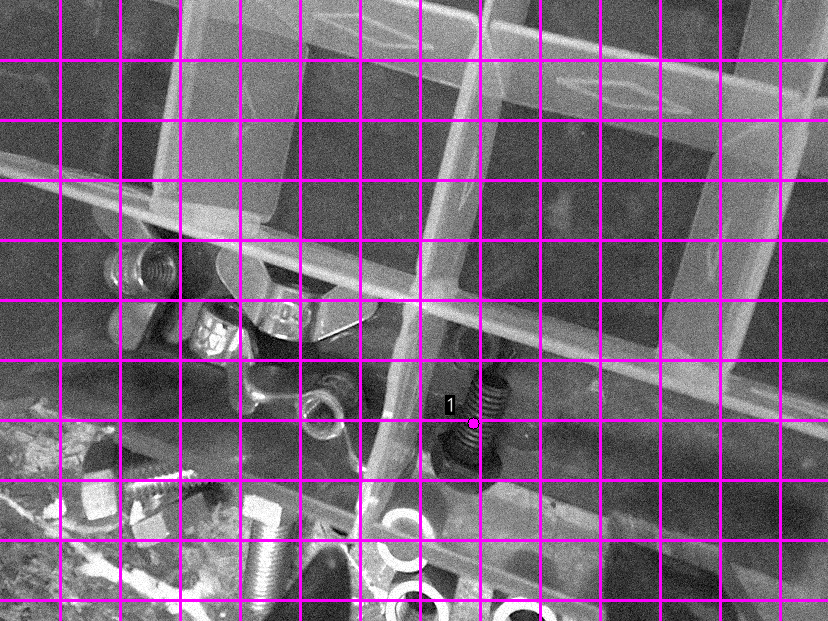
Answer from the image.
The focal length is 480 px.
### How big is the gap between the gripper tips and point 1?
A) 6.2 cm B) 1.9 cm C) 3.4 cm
A

